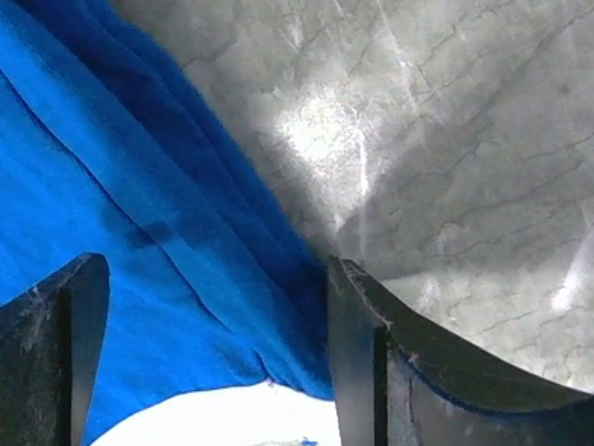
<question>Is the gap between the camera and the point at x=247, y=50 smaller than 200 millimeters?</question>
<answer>yes</answer>
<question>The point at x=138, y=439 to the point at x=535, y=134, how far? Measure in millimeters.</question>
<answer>150 millimeters</answer>
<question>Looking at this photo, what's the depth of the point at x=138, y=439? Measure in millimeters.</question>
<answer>205 millimeters</answer>
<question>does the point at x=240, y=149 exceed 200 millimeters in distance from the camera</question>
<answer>no</answer>
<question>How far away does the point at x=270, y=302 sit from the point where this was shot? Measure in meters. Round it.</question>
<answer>0.14 meters</answer>
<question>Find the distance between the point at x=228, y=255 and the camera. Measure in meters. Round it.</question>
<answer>0.14 meters</answer>
